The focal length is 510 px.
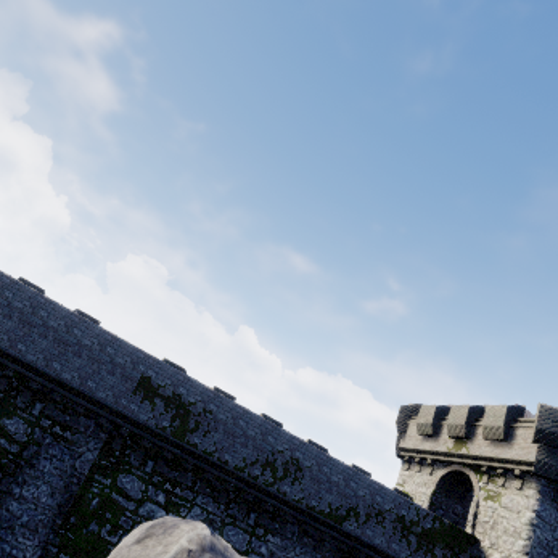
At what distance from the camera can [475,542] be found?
26.3 m

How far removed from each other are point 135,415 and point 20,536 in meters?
5.56

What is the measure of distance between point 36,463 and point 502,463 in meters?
22.1

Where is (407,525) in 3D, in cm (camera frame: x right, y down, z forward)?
(576, 1131, 2480)

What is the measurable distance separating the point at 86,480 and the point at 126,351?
16.6 feet

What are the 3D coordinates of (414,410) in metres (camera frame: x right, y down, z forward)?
(8.60, 8.58, 34.92)

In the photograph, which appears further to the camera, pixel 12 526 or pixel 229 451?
pixel 229 451

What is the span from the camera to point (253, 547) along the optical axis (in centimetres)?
2179

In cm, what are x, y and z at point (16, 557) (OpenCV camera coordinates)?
(-875, 924, 1663)

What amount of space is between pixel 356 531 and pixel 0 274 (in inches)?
734

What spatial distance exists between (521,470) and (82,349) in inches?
838

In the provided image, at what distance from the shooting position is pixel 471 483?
3072 cm

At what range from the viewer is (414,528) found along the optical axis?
2492cm

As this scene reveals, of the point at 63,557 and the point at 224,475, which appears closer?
the point at 63,557

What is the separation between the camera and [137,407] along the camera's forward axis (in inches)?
802

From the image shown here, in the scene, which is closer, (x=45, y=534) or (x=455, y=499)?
(x=45, y=534)

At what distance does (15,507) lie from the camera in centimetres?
1726

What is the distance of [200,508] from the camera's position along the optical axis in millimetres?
21139

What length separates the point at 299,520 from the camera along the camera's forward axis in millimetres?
22778

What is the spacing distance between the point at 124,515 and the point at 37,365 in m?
6.70

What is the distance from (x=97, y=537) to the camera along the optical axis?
1916cm

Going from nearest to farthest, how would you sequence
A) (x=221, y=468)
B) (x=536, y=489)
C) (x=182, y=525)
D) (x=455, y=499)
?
(x=182, y=525) → (x=221, y=468) → (x=536, y=489) → (x=455, y=499)

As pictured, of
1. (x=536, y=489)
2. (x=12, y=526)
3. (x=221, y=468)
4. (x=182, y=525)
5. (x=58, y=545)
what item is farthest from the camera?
(x=536, y=489)
